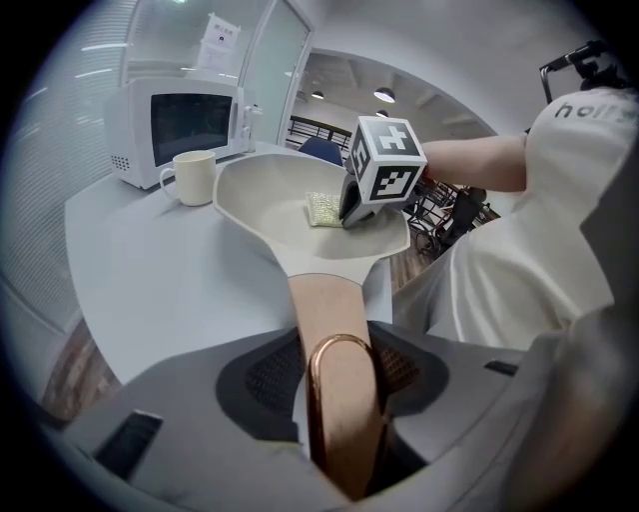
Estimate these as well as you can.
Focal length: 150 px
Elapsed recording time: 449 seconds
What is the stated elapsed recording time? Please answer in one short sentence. The elapsed recording time is 449 seconds.
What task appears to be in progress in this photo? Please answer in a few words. Handling a small item in a pan
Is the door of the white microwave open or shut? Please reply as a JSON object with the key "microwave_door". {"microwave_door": "shut"}
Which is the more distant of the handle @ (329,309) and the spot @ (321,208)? The spot @ (321,208)
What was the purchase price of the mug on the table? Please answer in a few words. Cannot be determined from the photo
